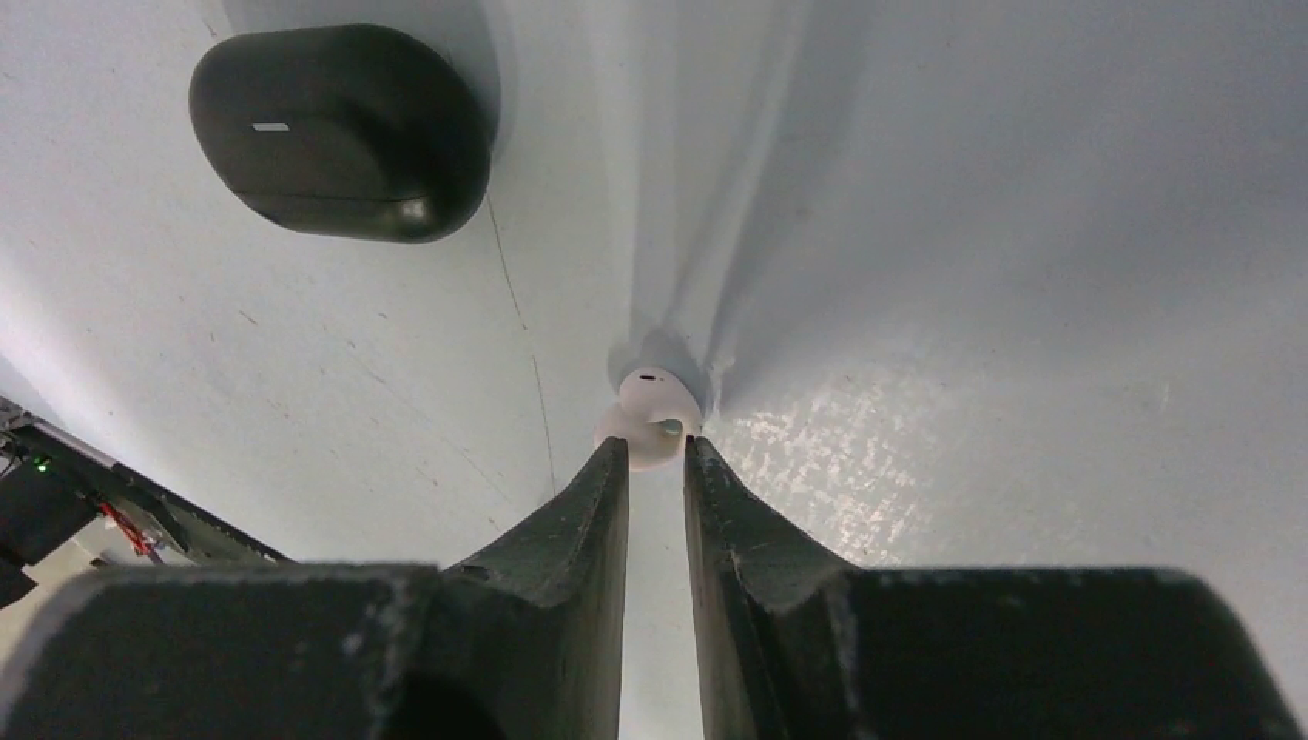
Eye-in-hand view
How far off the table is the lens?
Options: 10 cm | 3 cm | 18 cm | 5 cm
10 cm
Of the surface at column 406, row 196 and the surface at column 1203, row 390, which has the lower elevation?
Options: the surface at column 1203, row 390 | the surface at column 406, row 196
the surface at column 1203, row 390
